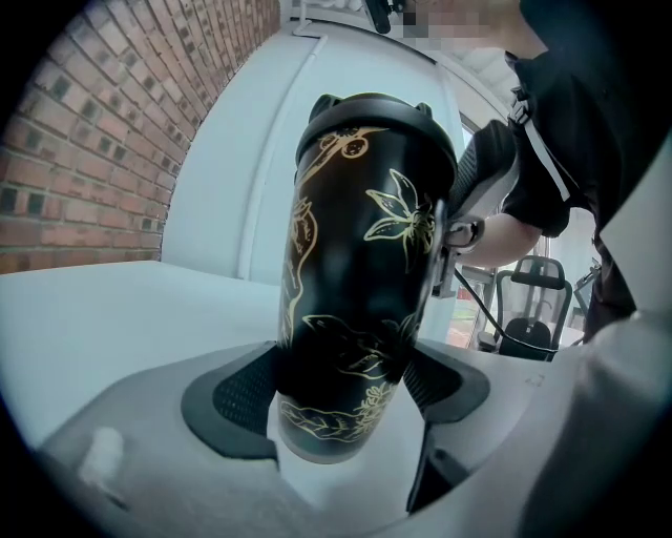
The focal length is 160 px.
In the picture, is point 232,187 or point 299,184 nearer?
point 299,184

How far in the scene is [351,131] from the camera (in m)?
0.063

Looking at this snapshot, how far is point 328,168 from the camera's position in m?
0.069

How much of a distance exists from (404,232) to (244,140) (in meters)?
0.761

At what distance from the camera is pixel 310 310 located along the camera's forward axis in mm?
74

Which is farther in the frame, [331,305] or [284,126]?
[284,126]

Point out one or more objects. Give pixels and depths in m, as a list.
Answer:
- bottle (357, 262): 0.068 m

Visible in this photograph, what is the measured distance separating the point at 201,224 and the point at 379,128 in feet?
2.257

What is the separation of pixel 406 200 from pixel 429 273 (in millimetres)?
41

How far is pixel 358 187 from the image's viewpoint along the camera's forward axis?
65mm

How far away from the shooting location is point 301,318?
0.250ft

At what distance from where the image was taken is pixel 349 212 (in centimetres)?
6.7

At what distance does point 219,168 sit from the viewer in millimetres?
475

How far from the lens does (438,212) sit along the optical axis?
7.5cm

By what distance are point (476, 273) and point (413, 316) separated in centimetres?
148.7

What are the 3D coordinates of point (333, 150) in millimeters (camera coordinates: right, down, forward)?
(-3, -55, 67)

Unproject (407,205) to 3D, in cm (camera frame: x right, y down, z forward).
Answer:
(3.2, -2.7, 6.7)

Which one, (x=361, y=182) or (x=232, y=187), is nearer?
(x=361, y=182)
